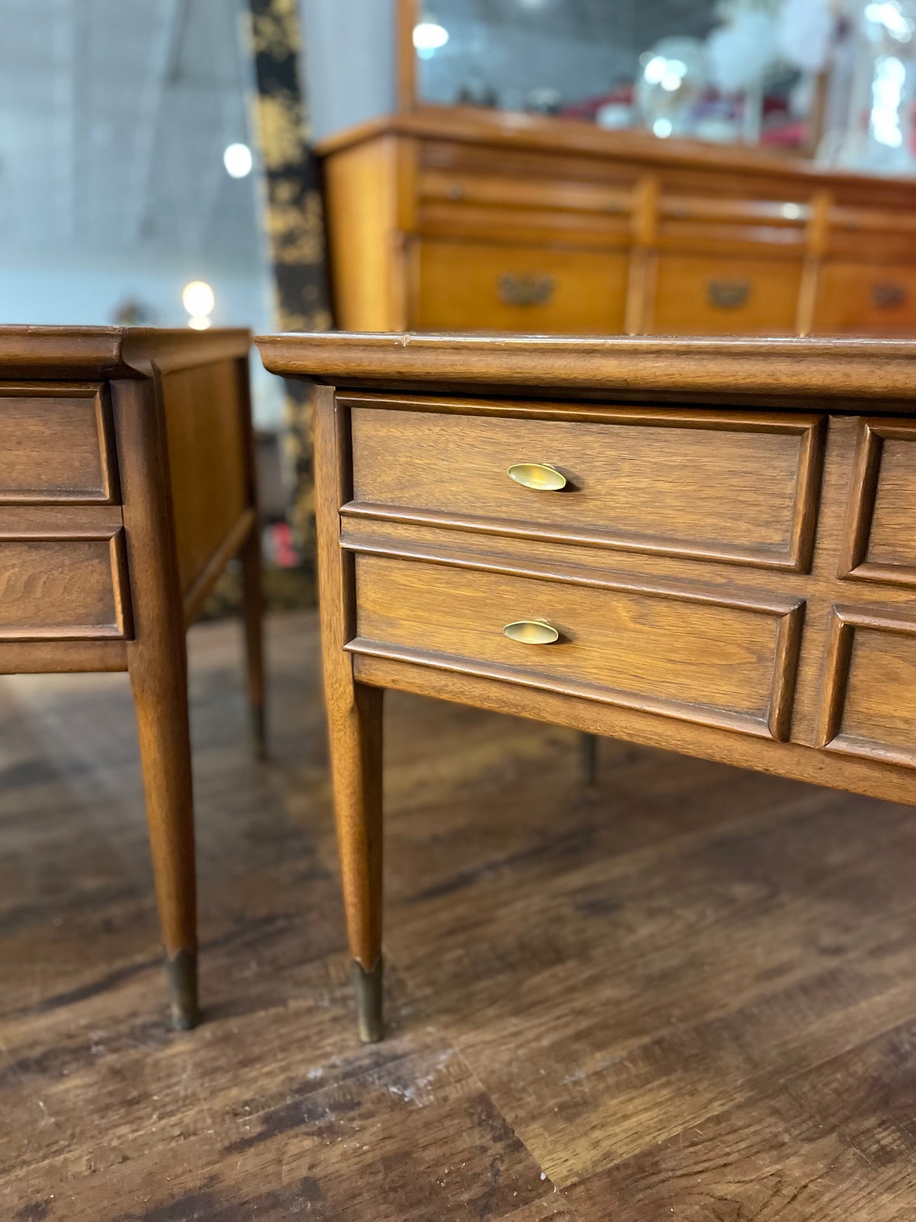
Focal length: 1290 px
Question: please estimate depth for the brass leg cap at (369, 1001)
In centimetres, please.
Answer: 83.5 centimetres

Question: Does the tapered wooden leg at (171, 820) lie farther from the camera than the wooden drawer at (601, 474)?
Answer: yes

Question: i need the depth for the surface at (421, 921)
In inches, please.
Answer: 38.0 inches

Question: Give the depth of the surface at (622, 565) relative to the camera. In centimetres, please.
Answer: 68.7 centimetres

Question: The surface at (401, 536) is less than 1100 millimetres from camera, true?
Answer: yes

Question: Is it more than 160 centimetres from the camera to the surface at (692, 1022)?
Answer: no

